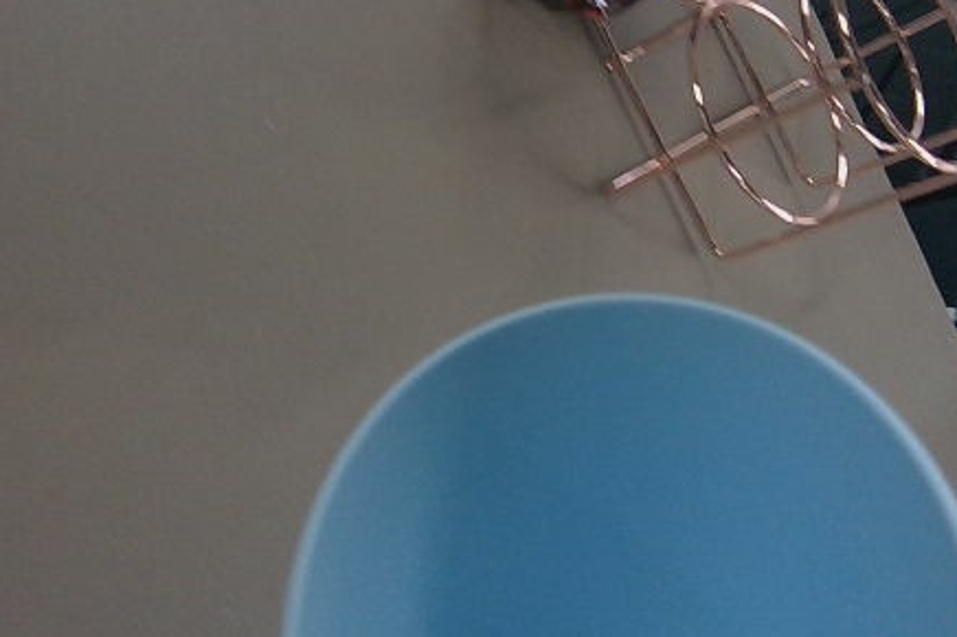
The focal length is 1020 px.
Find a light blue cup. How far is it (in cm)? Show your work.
Position in the image: (626, 504)
Edge pixels: (317, 505), (955, 505)
Apparent size = 955 - 317 = 638 px
True size ≈ 10.2 cm
Distance = focal length × true size / apparent size = 1020 × 10.2 / 638 = 16.3 cm
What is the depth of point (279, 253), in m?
0.284
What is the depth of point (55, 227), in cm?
24.5
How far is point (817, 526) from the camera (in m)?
0.168
